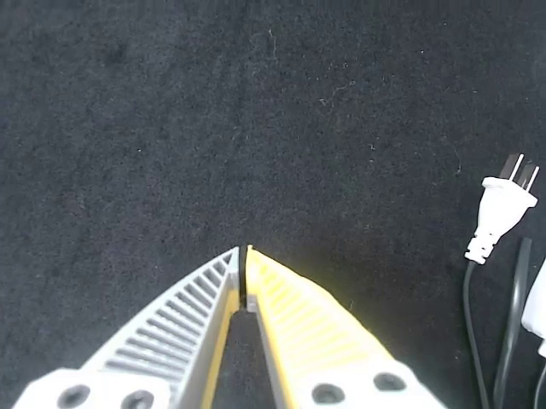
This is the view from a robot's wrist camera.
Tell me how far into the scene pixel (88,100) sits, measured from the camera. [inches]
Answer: From the viewpoint of this photo, pixel (88,100) is 7.2 in away.
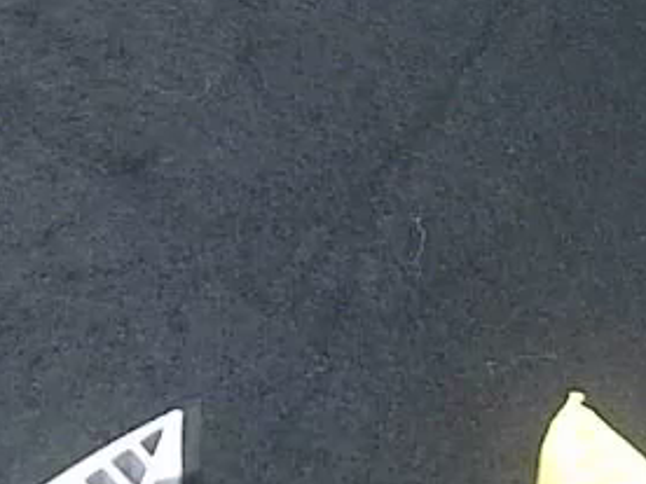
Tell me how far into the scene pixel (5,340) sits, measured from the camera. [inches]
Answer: From the viewpoint of this photo, pixel (5,340) is 9.0 in away.
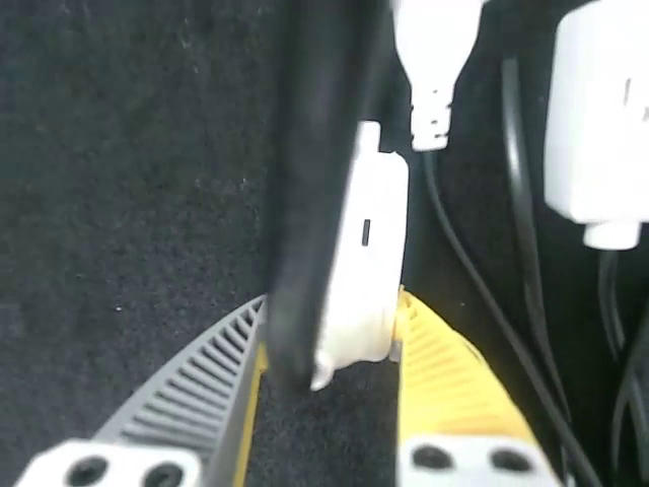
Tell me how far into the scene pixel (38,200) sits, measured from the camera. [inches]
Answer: From the viewpoint of this photo, pixel (38,200) is 5.2 in away.
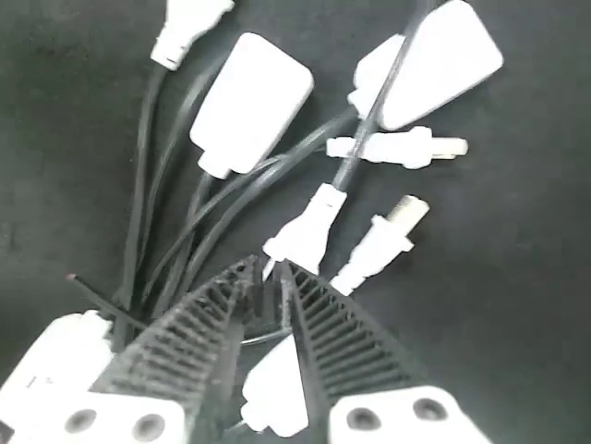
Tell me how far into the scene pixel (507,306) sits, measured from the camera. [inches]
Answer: From the viewpoint of this photo, pixel (507,306) is 7.2 in away.
